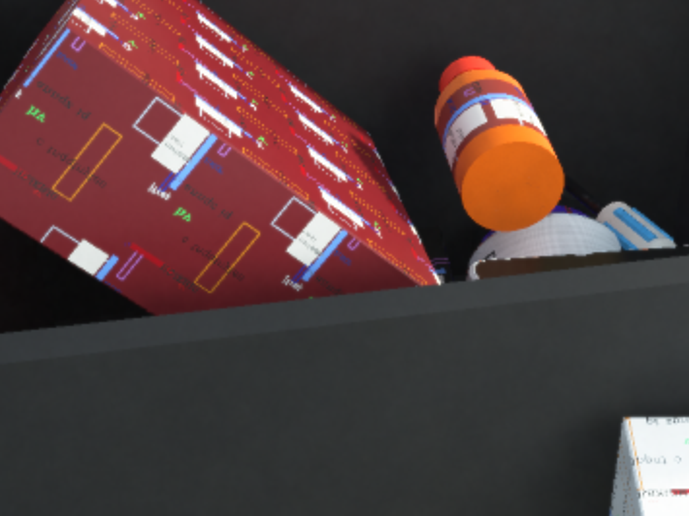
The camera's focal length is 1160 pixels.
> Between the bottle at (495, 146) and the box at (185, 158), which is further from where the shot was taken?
bottle
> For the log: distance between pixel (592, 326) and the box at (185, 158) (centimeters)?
14.0
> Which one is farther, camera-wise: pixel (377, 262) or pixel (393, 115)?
pixel (393, 115)
